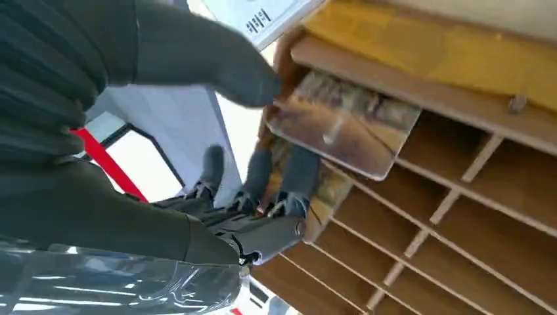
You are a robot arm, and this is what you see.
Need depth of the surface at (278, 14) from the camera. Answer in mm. about 176 mm
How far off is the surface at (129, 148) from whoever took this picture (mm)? about 3069 mm
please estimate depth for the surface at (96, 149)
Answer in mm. about 907 mm
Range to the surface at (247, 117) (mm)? about 331 mm
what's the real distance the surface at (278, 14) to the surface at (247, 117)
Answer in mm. about 165 mm
